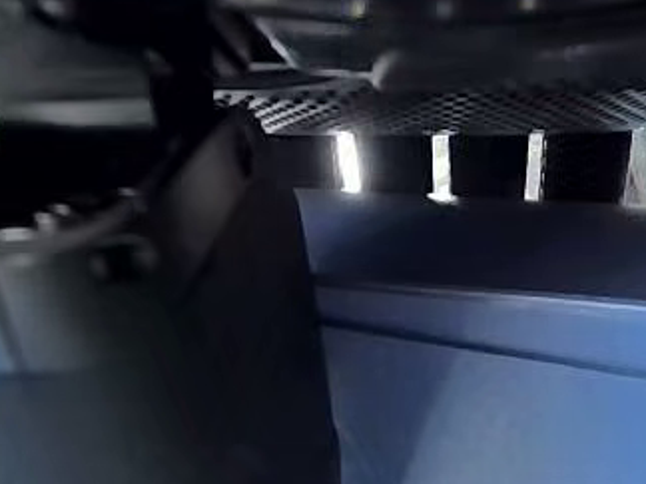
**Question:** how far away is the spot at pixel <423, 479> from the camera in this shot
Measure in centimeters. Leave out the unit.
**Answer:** 7.8

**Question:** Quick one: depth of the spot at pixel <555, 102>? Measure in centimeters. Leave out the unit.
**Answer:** 7.1

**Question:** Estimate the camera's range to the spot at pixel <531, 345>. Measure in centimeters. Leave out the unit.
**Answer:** 6.3

